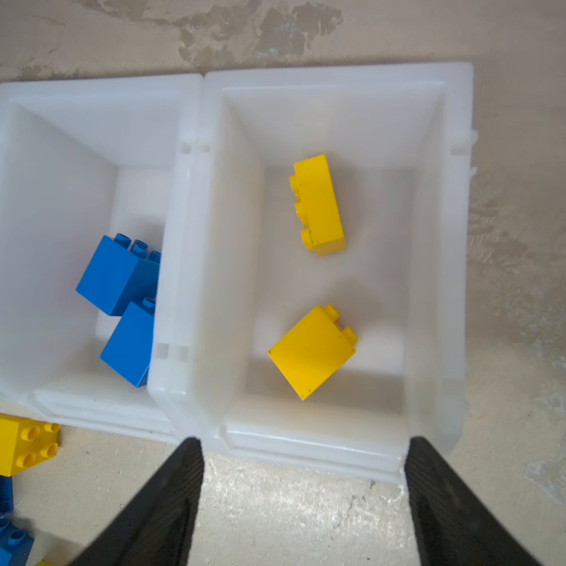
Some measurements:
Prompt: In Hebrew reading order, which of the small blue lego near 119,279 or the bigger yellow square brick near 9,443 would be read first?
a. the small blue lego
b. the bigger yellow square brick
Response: a

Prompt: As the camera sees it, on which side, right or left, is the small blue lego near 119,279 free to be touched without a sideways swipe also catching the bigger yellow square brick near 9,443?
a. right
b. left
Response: a

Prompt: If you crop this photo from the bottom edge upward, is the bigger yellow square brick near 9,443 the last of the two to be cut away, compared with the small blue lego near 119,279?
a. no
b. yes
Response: a

